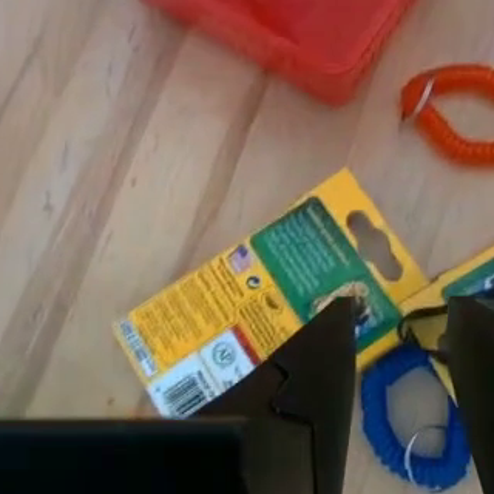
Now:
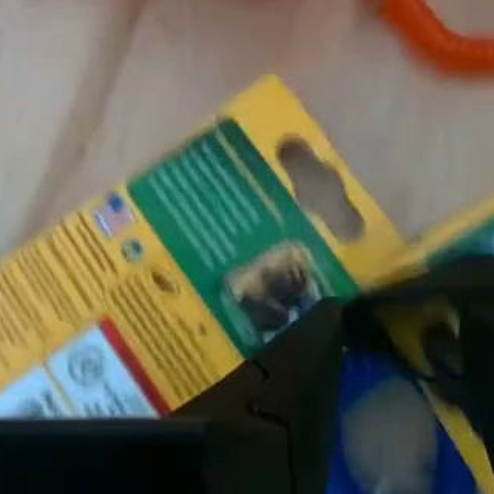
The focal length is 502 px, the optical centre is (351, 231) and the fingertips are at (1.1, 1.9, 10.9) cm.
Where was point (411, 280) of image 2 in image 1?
[432, 305]
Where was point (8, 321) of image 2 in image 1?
[175, 324]
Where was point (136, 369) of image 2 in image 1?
[255, 358]
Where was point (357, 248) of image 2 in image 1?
[397, 284]
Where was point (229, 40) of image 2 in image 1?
[313, 141]
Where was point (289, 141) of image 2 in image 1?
[355, 213]
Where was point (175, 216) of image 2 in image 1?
[280, 261]
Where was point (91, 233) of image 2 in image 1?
[227, 270]
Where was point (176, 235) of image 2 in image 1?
[281, 273]
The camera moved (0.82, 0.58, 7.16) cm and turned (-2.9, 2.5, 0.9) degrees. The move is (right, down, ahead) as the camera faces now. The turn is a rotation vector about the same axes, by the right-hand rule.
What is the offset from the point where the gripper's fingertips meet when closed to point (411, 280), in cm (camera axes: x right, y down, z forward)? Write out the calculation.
In image 1: (432, 305)
Lens distortion: small
With the camera's turn undone = (432, 305) rotated by (2.9, -2.5, -0.9) degrees = (410, 278)
Parallax in y = 278 - 280 = -2 px, too small to triangulate
Depth ≈ 12.0 cm
Right of the camera = (x - centre x) * depth / focal length = (411 - 351) * 12.0 / 502 = 1.4 cm
Down from the camera = (y - centre y) * depth / focal length = (280 - 231) * 12.0 / 502 = 1.2 cm
Offset = (right, down, depth) - fingertips = (1.4, 1.2, 12.0) - (1.1, 1.9, 10.9) = (0.3, -0.7, 1.1) cm
Between the fingers? maybe
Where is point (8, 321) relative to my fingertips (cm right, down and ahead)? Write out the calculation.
In image 1: (175, 324)
Lens distortion: small
With the camera's turn undone = (175, 324) rotated by (2.9, -2.5, -0.9) degrees = (153, 302)
Parallax in x = 153 - 8 = 145 px
Pixels from centre = 153 - 351 = -198 px
Depth = (focal length * move right - pixels from centre * move ahead) / parallax = (502 * 0.82 - (-198) * 7.16) / 145 = (411.64 - (-1417.68)) / 145 = 1829.32 / 145 = 12.6 cm
Right of the camera = (x - centre x) * depth / focal length = (8 - 351) * 12.6 / 502 = -8.6 cm
Down from the camera = (y - centre y) * depth / focal length = (321 - 231) * 12.6 / 502 = 2.3 cm
Offset = (right, down, depth) - fingertips = (-8.6, 2.3, 12.6) - (1.1, 1.9, 10.9) = (-9.7, 0.4, 1.7) cm
Between the fingers? no
